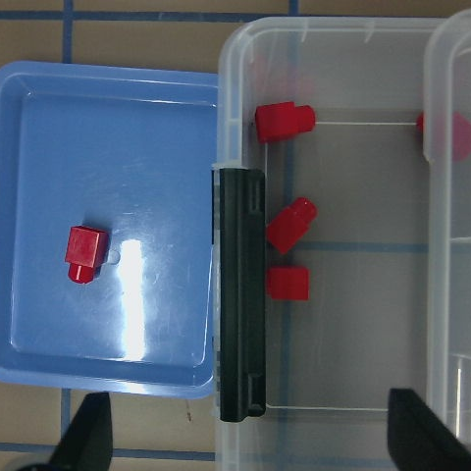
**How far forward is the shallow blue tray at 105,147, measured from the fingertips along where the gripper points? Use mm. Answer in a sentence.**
For the fingertips to be even with the shallow blue tray at 105,147, the arm must advance 308 millimetres.

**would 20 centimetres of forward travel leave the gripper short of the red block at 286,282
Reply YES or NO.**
YES

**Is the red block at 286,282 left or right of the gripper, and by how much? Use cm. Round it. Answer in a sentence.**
The left/right displacement of the red block at 286,282 relative to the tool tip is 5 centimetres right.

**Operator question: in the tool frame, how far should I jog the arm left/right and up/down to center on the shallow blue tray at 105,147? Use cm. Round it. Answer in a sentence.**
To center the shallow blue tray at 105,147 on the tool axis, the gripper moves 12 centimetres left and 11 centimetres up.

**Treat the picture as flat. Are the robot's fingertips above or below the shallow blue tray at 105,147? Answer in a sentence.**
In the picture, the robot's fingertips are below the shallow blue tray at 105,147.

